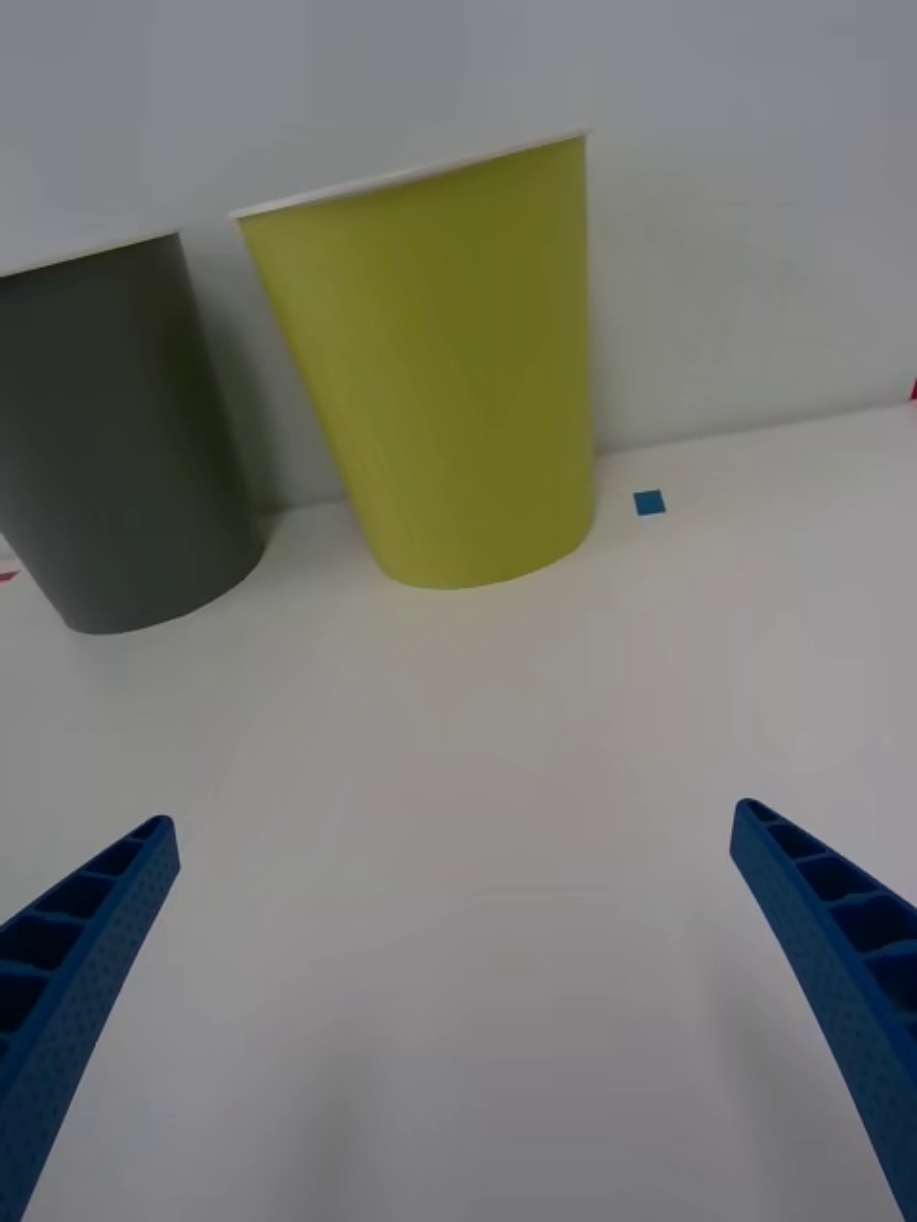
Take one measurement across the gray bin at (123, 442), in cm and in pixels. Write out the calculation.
Physical span ~ 22.8 cm
Edges: (55, 262), (157, 622)
Apparent span = sqrt((157 - 55)**2 + (622 - 262)**2) = 374 px
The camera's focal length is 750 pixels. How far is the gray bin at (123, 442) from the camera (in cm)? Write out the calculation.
Distance = focal length * physical span / apparent span = 750 * 22.8 / 374 = 45.7 cm
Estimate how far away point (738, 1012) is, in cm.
22.2
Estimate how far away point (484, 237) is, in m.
0.352
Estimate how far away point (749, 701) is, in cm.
33.3
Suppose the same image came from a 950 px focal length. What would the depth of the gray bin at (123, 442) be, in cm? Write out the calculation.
Distance = focal length * physical span / apparent span = 950 * 22.8 / 374 = 57.9 cm
